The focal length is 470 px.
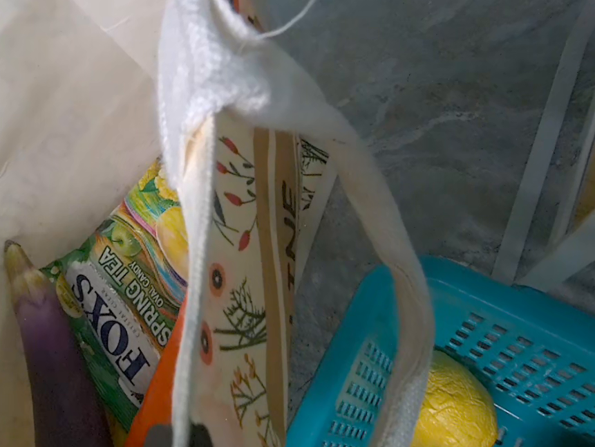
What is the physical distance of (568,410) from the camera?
299 mm

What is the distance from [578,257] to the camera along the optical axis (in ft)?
0.653

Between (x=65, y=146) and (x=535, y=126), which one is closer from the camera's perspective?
(x=65, y=146)

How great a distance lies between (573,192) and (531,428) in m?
0.177

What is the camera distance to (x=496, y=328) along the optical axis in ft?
0.876

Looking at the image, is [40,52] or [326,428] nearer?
[40,52]

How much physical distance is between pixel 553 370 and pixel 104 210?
264mm

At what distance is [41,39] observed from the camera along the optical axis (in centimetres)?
19.3

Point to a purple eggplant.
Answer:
[68, 405]

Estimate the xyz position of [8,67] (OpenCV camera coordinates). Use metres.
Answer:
(-0.140, -0.072, 0.197)

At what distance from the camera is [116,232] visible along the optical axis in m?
0.301

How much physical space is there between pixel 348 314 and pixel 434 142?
18.1 centimetres

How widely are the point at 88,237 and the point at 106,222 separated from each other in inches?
0.65

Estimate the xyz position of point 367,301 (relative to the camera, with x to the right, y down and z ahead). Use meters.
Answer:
(0.032, 0.036, 0.258)

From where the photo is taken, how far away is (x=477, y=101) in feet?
1.289

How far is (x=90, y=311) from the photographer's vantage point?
0.957ft

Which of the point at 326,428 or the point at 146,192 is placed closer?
the point at 326,428

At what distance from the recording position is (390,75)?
40.9 cm
